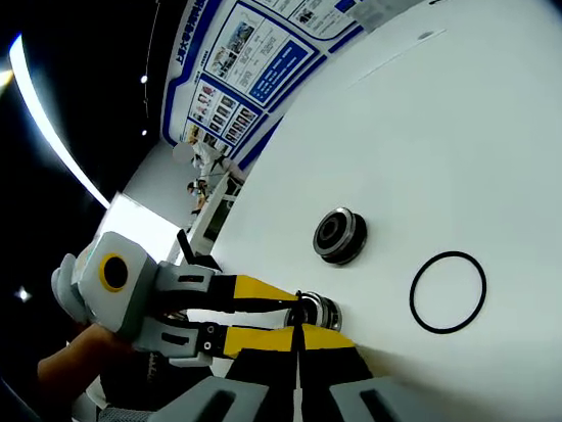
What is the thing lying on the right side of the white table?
It is a thin black ring, drawn or resting on the white surface.
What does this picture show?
It shows grippers working over a white table with small round metallic parts and a black circle on it.
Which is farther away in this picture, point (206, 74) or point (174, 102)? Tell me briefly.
Point (174, 102) is the farther one.
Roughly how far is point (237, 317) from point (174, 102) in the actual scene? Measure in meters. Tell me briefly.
roughly 3.66 metres
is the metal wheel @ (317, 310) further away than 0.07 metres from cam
Yes
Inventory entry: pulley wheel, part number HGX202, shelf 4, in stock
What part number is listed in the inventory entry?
HGX202
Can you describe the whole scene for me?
A tilted, wide-angle view shows a white tabletop with two round, dark metallic parts and a thin black circle on it. A gripper with black and yellow fingers reaches in around one of the parts, and another gripper's fingers show at the bottom edge. In the background there are blue and white posters on a wall and dark areas with bright lights.
